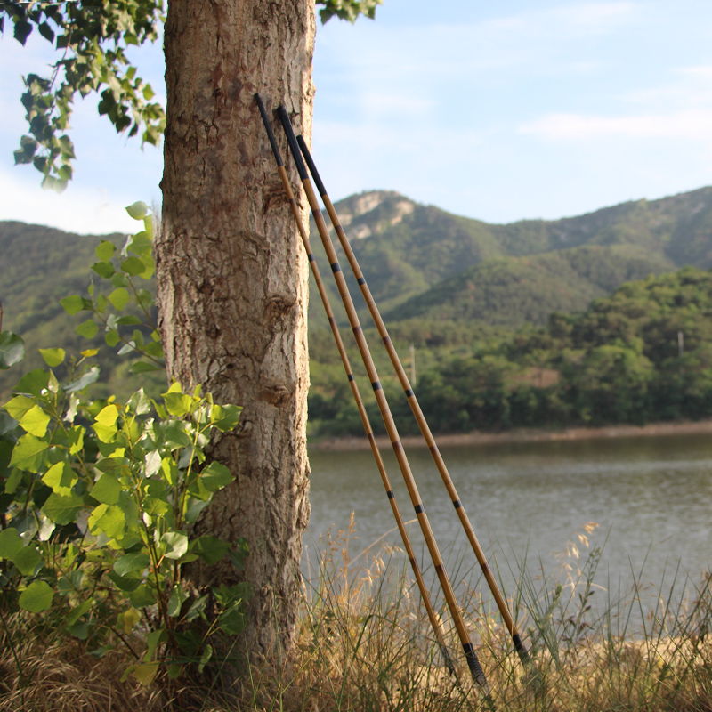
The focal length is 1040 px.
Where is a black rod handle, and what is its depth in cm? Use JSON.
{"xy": [292, 142], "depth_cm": 186.9}
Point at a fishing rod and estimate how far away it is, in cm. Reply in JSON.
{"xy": [384, 413], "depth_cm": 183.1}
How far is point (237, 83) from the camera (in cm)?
185.0
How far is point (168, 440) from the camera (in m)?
1.642
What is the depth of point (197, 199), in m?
1.852
